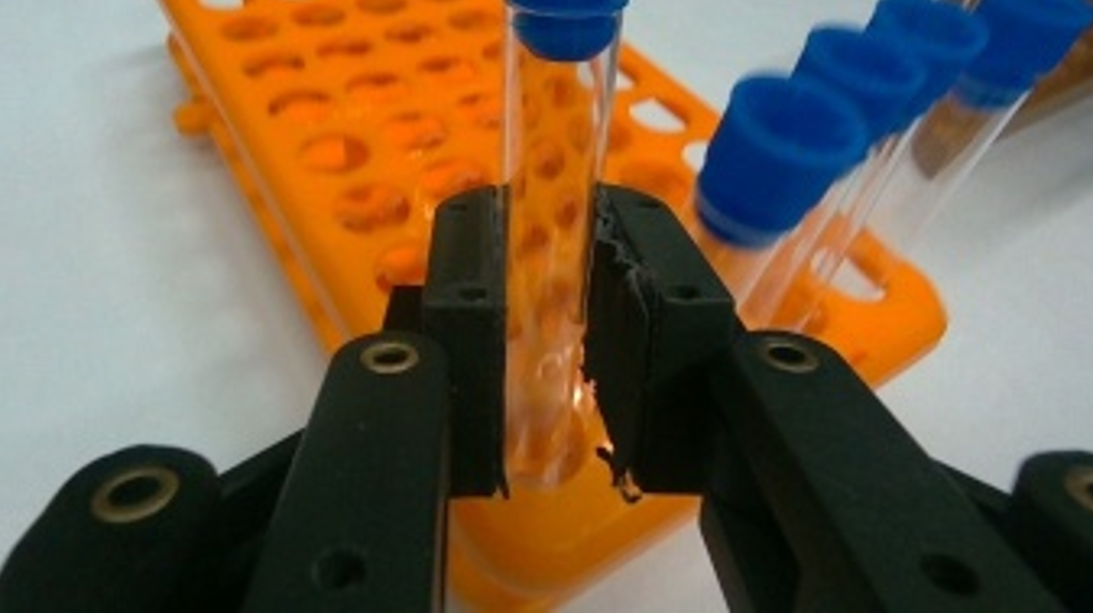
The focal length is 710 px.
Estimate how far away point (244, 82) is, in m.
0.197
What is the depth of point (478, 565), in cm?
11.8
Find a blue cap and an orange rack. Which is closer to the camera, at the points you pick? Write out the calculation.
Blue cap: at (786, 141), depth ≈ 8.7 cm
Orange rack: at (338, 21), depth ≈ 23.2 cm
Compare the depths: 8.7 < 23.2
Closer to the camera: blue cap
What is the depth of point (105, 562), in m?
0.052
